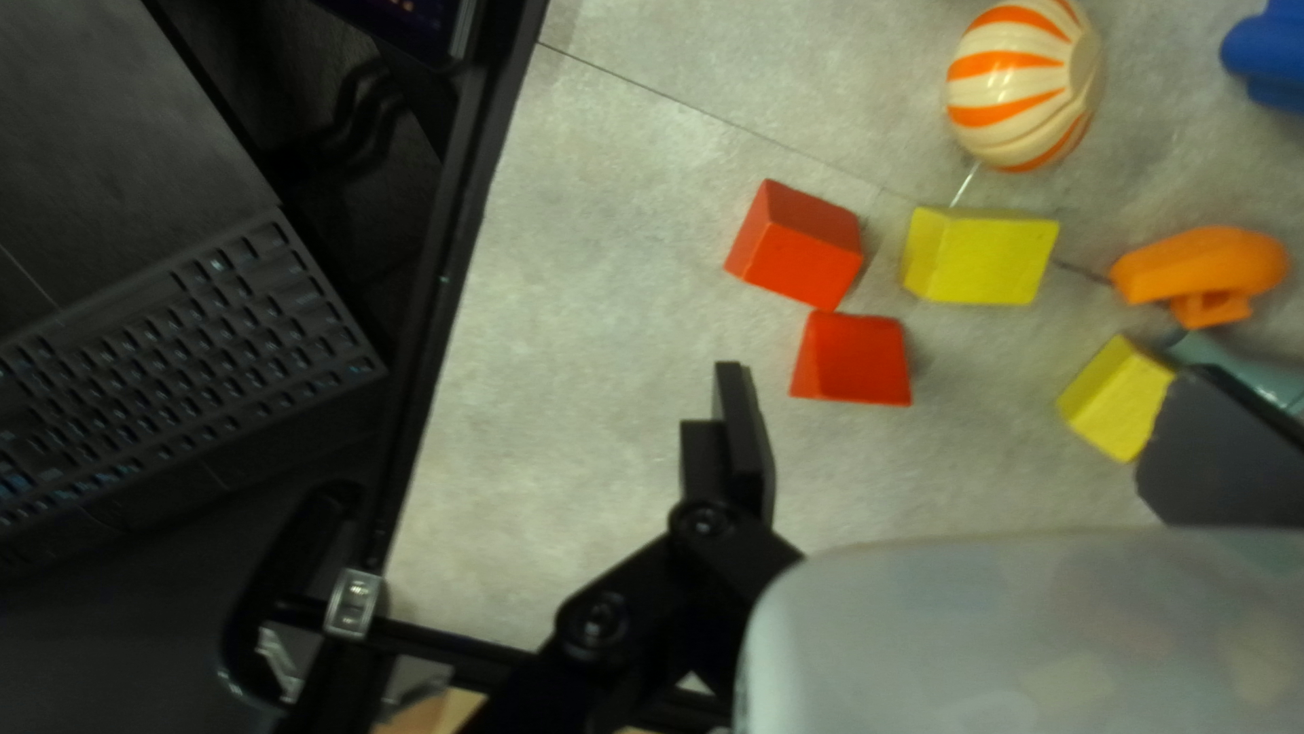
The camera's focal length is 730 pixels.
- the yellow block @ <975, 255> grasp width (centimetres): 3
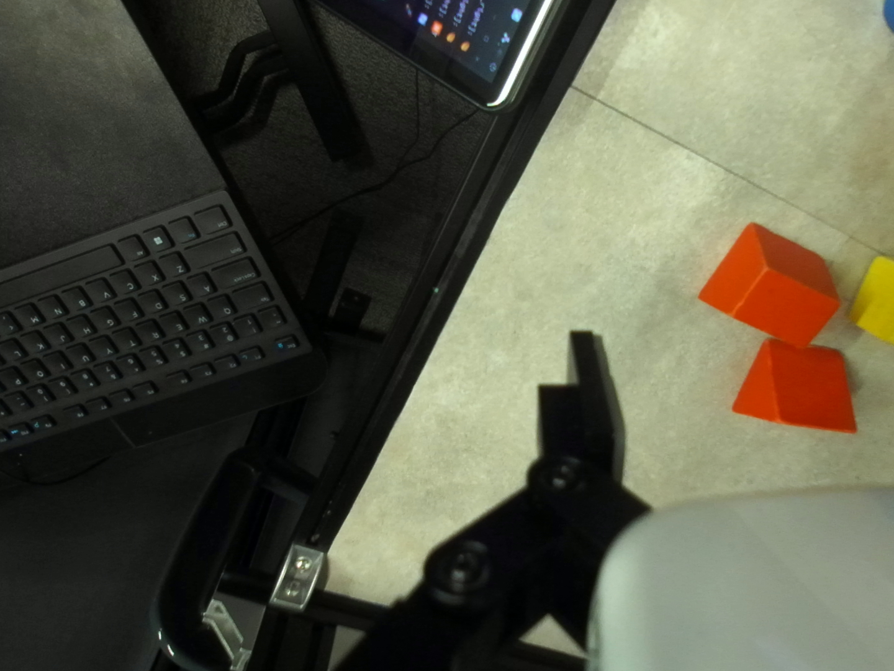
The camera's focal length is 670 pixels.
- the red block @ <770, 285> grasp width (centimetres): 5
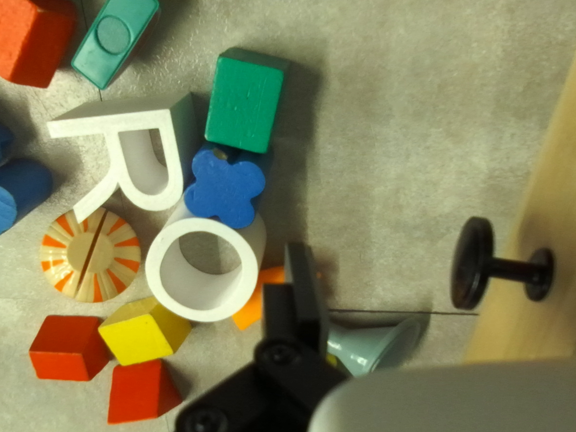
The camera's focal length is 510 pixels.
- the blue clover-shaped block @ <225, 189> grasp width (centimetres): 3
